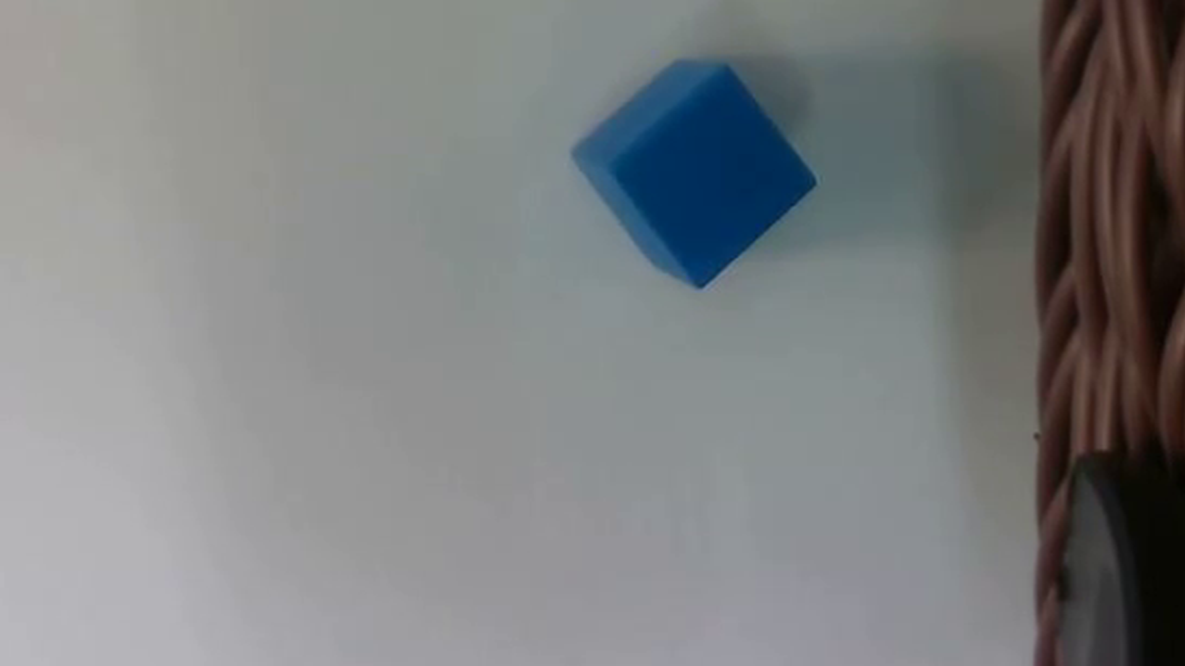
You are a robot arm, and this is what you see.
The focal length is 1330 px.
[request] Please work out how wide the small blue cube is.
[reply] Approximately 35 mm.
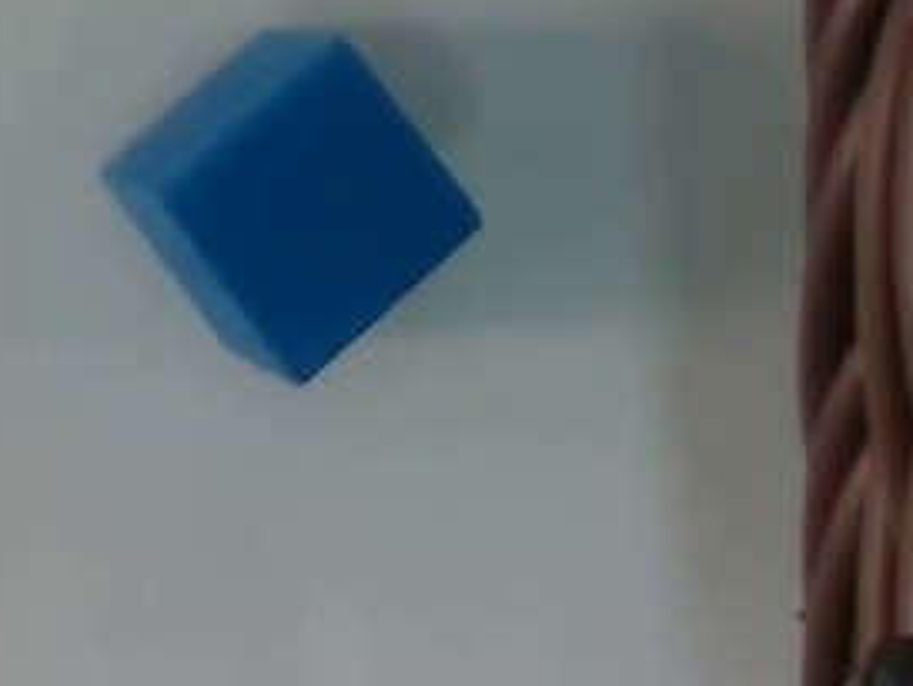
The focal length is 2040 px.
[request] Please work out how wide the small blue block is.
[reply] Approximately 35 mm.
